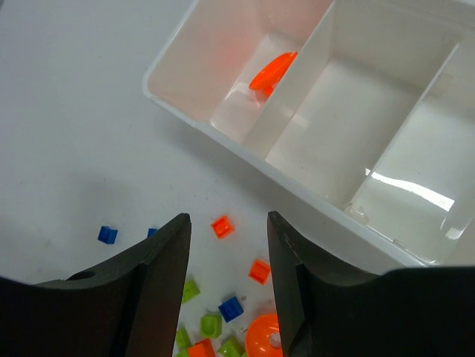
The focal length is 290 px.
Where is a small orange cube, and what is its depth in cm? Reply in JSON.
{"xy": [220, 226], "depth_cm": 27.3}
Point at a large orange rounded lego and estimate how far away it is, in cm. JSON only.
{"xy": [268, 335], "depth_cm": 23.6}
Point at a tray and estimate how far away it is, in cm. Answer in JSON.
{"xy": [223, 142], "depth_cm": 18.9}
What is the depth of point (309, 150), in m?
0.26
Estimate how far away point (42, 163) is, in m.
0.38
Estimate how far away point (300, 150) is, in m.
0.26
